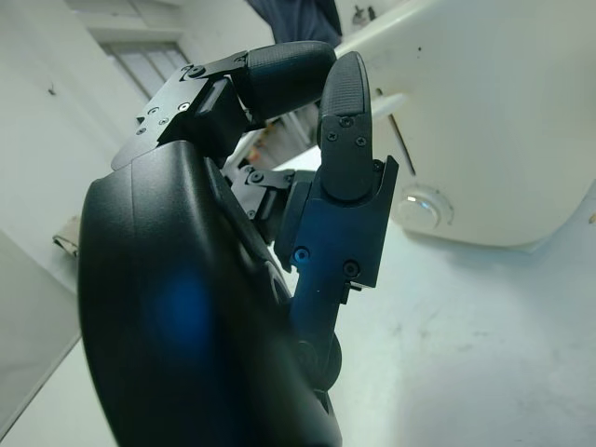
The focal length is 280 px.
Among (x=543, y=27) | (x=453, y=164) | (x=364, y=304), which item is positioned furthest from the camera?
(x=364, y=304)

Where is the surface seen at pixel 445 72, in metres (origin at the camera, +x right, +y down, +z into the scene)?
(0.076, -0.071, 0.136)

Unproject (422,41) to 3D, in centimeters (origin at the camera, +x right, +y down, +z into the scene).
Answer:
(6.3, -8.4, 13.2)

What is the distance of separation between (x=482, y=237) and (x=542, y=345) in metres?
0.07

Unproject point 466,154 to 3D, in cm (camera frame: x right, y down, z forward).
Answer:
(10.0, -3.5, 15.7)

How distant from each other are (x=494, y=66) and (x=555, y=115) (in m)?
0.05

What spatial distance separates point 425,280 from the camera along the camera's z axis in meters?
0.22

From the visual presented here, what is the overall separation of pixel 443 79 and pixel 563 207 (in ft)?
0.38

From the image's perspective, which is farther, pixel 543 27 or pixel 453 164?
pixel 453 164

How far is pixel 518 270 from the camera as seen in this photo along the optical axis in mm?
181

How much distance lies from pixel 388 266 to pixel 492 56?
0.563ft

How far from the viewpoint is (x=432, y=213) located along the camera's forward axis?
0.620 feet

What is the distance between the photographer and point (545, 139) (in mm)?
146

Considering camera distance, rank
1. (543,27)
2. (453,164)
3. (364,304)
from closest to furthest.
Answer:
(543,27)
(453,164)
(364,304)

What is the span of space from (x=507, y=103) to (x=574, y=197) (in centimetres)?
8.8

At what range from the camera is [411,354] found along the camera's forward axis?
0.18 metres

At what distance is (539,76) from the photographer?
130mm

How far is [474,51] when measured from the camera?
0.416 ft

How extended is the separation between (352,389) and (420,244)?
132 millimetres

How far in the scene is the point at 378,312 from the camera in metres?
0.22

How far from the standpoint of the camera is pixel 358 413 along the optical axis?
17.5 cm

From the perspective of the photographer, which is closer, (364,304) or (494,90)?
(494,90)

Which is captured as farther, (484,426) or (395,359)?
(395,359)
